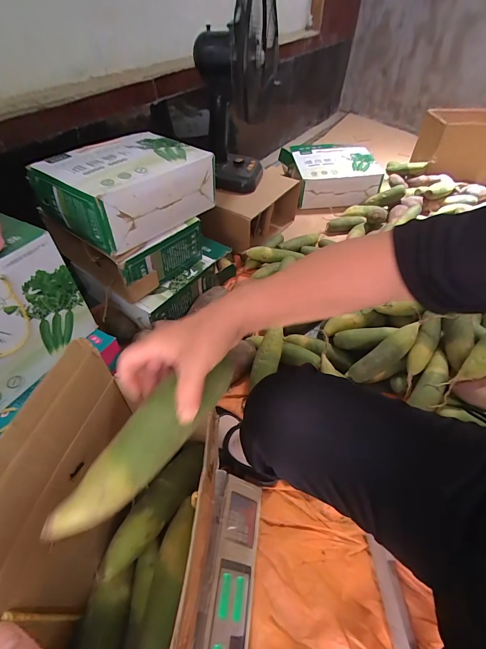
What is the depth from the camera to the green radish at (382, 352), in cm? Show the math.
Opposite edges: (352, 380), (419, 325)
Physical span across the view ~ 21.2 cm
Span in the image = sqrt((419 - 352)**2 + (380 - 325)**2) = 87 px
Focal length ~ 310 px
Distance = focal length * physical span / span in the image = 310 * 21.2 / 87 = 75.5 cm
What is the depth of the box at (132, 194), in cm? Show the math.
Opposite edges: (44, 208), (213, 154)
Physical span across the view ~ 44.9 cm
Span in the image = sqrt((213 - 44)**2 + (208 - 154)**2) = 177 px
Distance = focal length * physical span / span in the image = 310 * 44.9 / 177 = 78.6 cm
